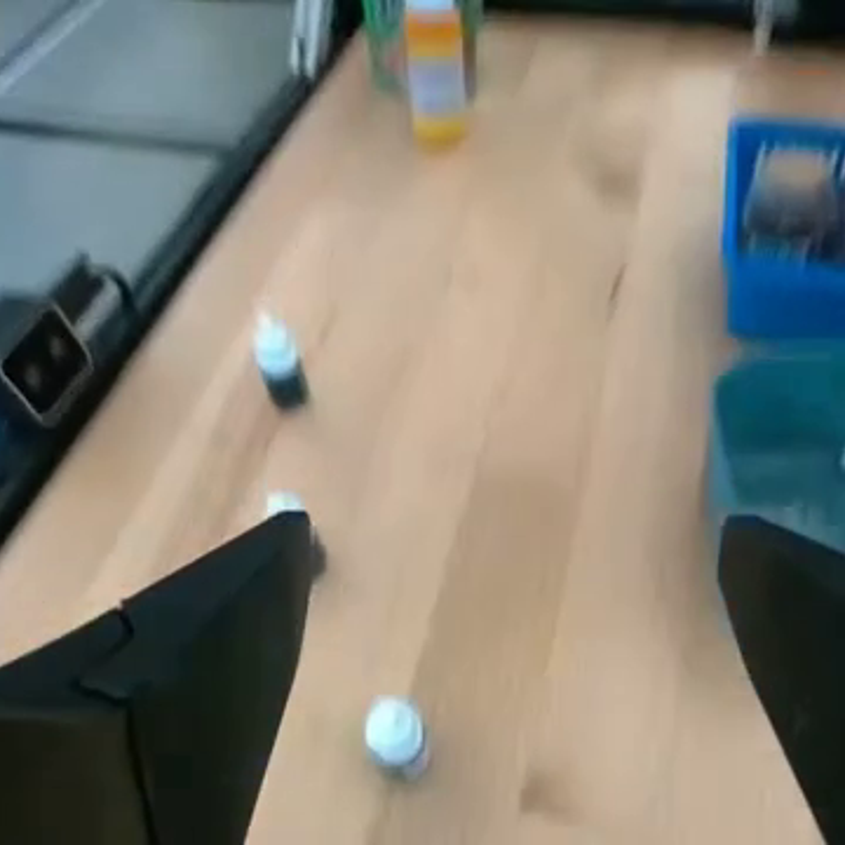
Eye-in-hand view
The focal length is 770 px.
### What lateral offset separates the small white-capped bottles at (280, 360) from the gripper's fingertips in m? Answer in JSON. Count right as positive.
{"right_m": -0.087}

### How far ahead of the fingertips, in the direction they point, is the small white-capped bottles at (280, 360) in m? Answer in JSON.
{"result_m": 0.231}

